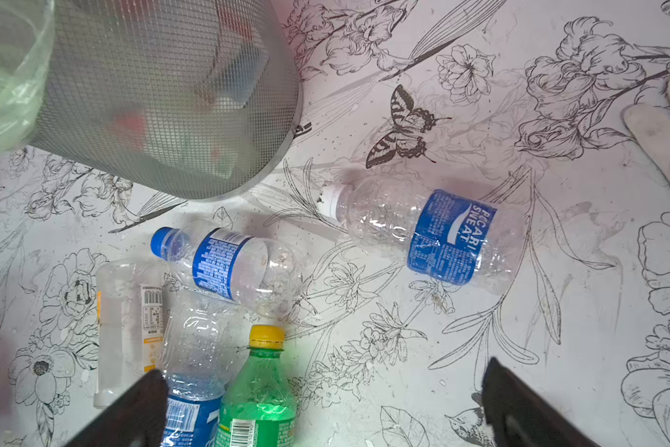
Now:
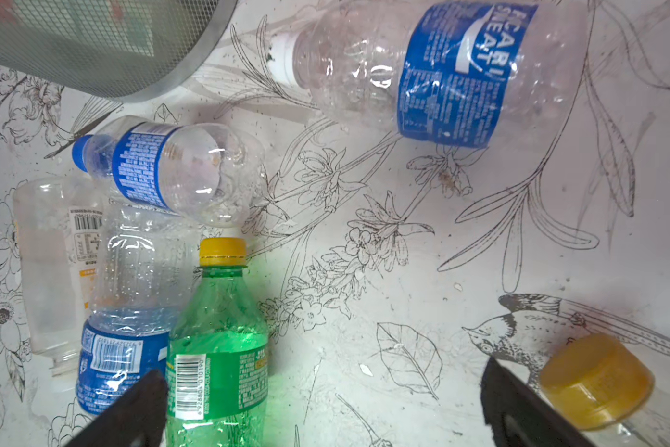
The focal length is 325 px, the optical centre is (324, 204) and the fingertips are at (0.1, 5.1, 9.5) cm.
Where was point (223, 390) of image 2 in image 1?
out of view
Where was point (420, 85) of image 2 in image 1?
[424, 245]
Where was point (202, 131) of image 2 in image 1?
[266, 244]
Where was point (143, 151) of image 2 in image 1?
[220, 255]
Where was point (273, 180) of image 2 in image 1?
[307, 281]
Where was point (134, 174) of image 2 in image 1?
[211, 271]
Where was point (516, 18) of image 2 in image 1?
[484, 217]
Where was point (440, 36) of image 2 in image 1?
[438, 220]
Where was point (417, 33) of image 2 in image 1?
[424, 214]
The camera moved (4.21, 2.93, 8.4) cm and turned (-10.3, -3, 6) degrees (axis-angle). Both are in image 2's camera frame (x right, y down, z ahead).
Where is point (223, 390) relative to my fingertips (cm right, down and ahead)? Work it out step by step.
Same point in image 1: out of view, so can't triangulate
Depth by eye ≈ 18.1 cm
Right of the camera ≈ -5.6 cm
Down from the camera ≈ 9.6 cm
From the fingertips = (right, down, depth) - fingertips = (-5.6, 9.6, 18.1) - (0.1, 5.1, 9.5) = (-5.7, 4.5, 8.6) cm
Between the fingers? no
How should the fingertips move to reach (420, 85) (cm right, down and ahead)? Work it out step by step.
Same point in image 1: (424, 245)
Lens distortion: small, but non-square pixels can throw off triangulation
Depth by eye ≈ 15.3 cm
Right of the camera ≈ 4.5 cm
Down from the camera ≈ -5.2 cm
From the fingertips = (right, down, depth) - fingertips = (4.5, -5.2, 15.3) - (0.1, 5.1, 9.5) = (4.4, -10.3, 5.8) cm
Between the fingers? no
